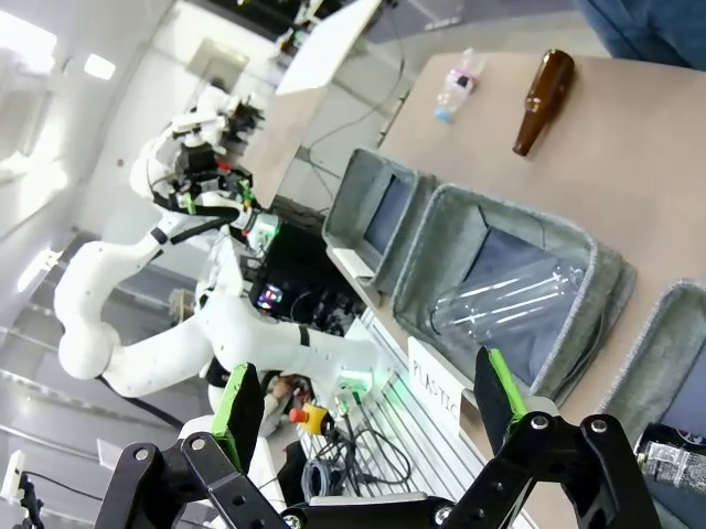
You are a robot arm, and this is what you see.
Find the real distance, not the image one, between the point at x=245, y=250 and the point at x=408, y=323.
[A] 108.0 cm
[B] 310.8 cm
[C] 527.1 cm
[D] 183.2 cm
[D] 183.2 cm
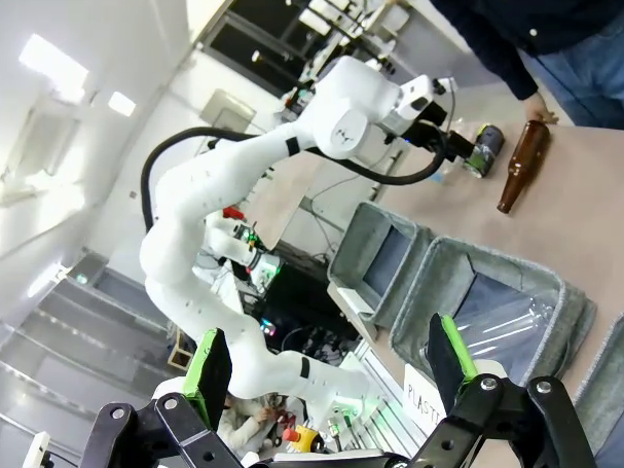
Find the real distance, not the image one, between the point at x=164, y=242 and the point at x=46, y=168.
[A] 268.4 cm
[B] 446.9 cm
[A] 268.4 cm
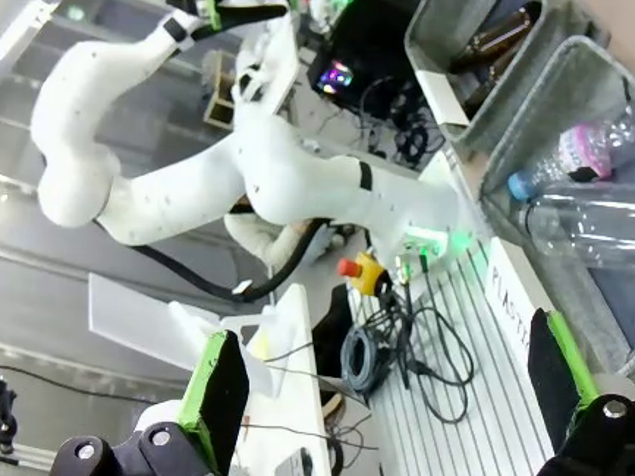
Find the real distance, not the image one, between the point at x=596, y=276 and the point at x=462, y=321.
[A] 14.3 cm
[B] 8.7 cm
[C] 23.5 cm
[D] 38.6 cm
[D] 38.6 cm
